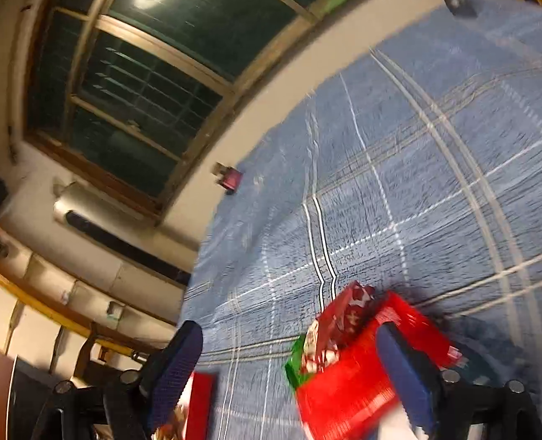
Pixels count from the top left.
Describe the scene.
A tilted indoor view shows a surface covered with blue denim-like fabric, with a few colourful packets near the bottom. Dark gripper fingers reach in from the lower edge. Behind the surface are a pale wall and a large window with dark panes.

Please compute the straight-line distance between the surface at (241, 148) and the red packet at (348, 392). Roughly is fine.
1525 mm

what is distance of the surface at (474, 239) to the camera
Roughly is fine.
134 mm

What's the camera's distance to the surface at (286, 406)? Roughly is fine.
191 mm

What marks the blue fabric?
It has pale lines running across it, some of which look like stitching.

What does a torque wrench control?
How tightly a fastener is turned

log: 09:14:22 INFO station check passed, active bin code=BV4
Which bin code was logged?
BV4

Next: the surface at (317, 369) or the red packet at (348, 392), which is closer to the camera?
The red packet at (348, 392)

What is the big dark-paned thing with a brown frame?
It is a window.

